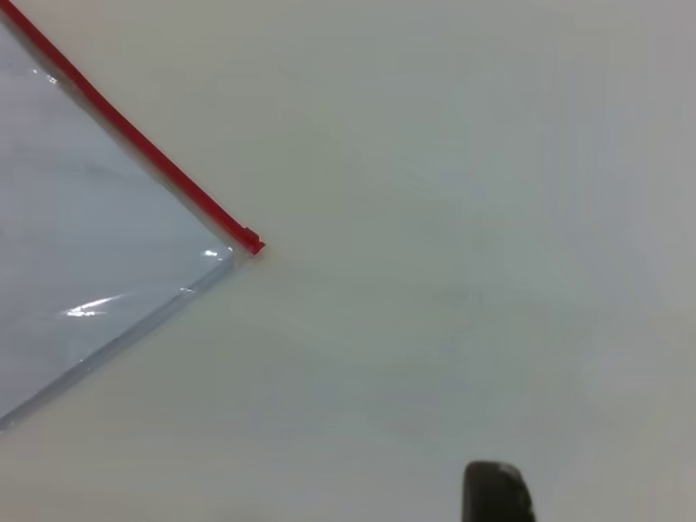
Operator: How far is the spot at pixel x=111, y=195 from the spot at pixel x=77, y=160 (centimetres)?
Robot: about 3.9 cm
Operator: What distance separates the spot at pixel x=329, y=241 from the camera (centimetres)?
Robot: about 56.3 cm
Operator: Answer this for the image: the spot at pixel x=628, y=97 closer to the camera than the spot at pixel x=27, y=395?
Robot: no
